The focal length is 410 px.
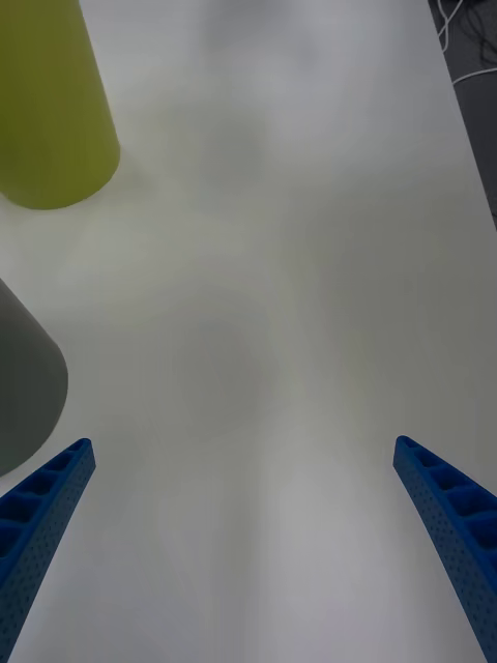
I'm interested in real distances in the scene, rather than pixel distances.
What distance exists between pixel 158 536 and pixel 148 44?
68.4 centimetres

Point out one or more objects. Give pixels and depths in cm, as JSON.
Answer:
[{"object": "green bin", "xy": [52, 114], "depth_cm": 38.6}]

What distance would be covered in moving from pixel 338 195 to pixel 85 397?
352 mm

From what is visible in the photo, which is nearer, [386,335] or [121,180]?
[386,335]

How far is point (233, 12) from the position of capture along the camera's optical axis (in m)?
0.649

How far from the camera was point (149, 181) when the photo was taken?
495 millimetres

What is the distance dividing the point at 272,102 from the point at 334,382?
403 millimetres

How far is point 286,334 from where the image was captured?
1.310 feet

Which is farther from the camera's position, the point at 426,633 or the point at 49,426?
the point at 49,426

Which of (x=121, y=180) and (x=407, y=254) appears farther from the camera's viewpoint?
(x=121, y=180)

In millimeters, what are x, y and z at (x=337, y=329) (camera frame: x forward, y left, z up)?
(399, -88, 4)

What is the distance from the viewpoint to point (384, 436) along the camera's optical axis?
354 mm

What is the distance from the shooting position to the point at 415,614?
11.73 inches

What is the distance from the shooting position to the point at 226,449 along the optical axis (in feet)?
1.162

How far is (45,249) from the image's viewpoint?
1.502 ft

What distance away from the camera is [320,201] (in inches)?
18.53

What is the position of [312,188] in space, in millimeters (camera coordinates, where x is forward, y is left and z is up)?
(480, -77, 172)

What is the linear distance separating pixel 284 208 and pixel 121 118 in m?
0.273
